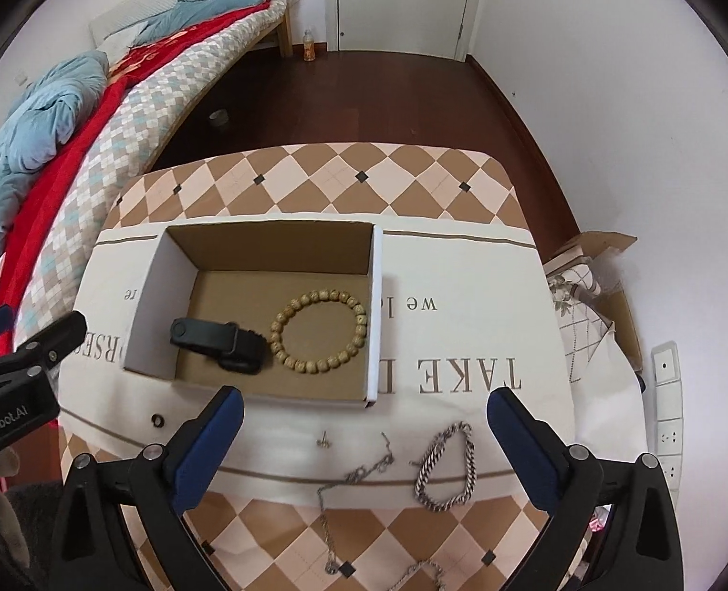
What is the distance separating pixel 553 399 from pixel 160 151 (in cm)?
79.5

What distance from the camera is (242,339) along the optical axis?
7.72 inches

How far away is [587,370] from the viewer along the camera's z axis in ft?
1.532

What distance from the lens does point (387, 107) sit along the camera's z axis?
1.125 meters

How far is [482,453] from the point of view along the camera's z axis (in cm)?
20.1

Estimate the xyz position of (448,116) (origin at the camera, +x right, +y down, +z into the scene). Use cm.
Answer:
(38.0, -81.8, 112.1)

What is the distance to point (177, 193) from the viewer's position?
306 millimetres

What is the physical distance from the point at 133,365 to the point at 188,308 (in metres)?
0.091

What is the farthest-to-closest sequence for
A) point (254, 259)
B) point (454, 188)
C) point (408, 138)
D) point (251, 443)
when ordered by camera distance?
point (408, 138), point (454, 188), point (254, 259), point (251, 443)

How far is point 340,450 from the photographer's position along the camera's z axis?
0.202 metres

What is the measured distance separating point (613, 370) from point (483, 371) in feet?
1.710

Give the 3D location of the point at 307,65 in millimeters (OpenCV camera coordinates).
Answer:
(-339, -1403, 1356)

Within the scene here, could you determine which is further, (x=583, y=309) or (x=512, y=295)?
(x=583, y=309)

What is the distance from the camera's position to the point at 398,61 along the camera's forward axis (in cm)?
140.1

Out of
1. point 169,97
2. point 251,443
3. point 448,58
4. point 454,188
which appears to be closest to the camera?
point 251,443

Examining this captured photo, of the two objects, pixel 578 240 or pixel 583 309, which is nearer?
pixel 578 240

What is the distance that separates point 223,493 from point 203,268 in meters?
0.207

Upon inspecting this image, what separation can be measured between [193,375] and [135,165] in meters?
0.462

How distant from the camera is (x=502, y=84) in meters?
1.147

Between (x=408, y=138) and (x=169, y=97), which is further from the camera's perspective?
(x=408, y=138)

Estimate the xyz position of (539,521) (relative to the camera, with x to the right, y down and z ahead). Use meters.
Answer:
(0.159, 0.202, 0.170)

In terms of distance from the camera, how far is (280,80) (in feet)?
4.135

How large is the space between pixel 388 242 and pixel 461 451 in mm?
198
